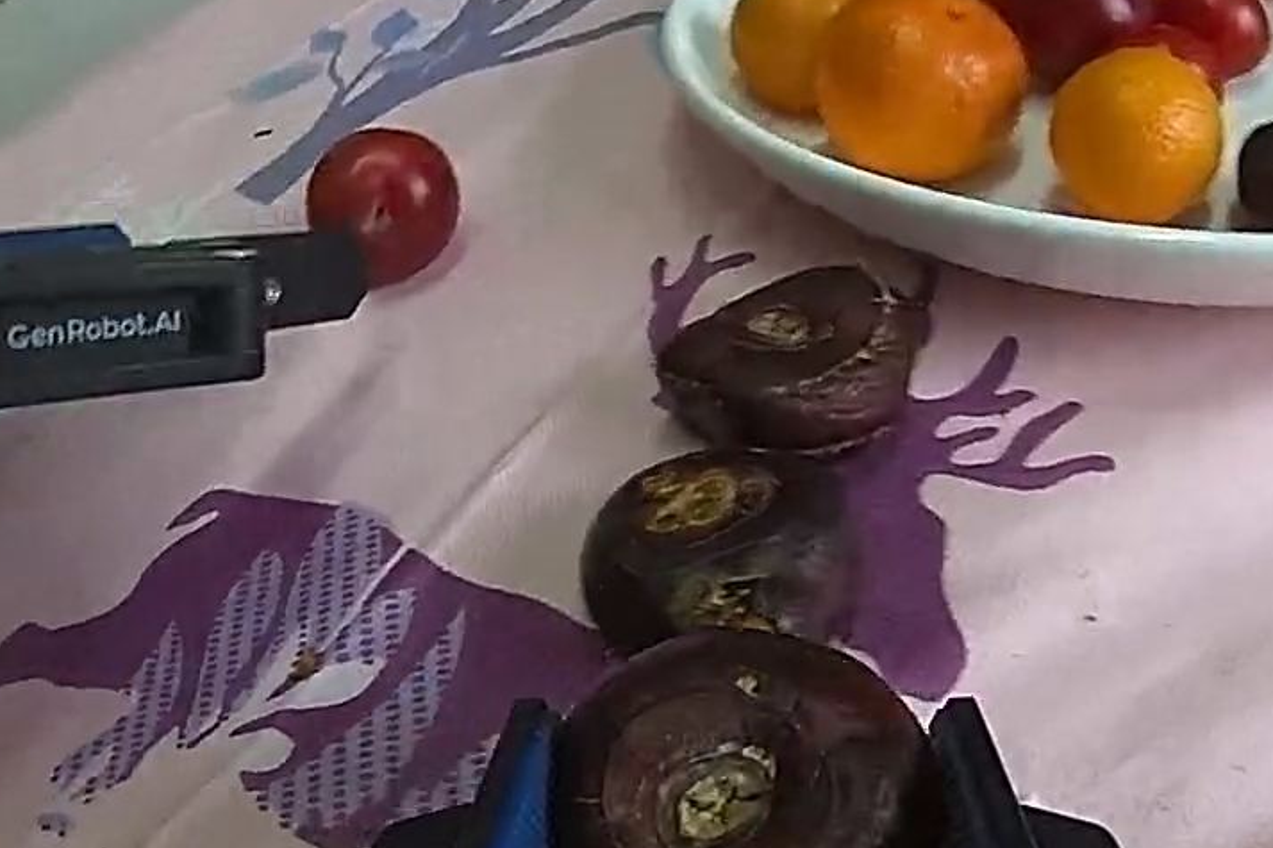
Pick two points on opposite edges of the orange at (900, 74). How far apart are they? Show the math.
True size ~ 4.4 cm
Opposite edges: (821, 48), (1016, 113)
Apparent size = sqrt((1016 - 821)**2 + (113 - 48)**2) = 206 px
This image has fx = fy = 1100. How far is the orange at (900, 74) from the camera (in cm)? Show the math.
Depth = focal length * true size / apparent size = 1100 * 4.4 / 206 = 23.5 cm
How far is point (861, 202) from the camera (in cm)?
20.0
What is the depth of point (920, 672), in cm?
16.2
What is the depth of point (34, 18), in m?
1.051
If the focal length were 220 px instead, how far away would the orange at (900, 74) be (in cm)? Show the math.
Depth = focal length * true size / apparent size = 220 * 4.4 / 206 = 4.7 cm
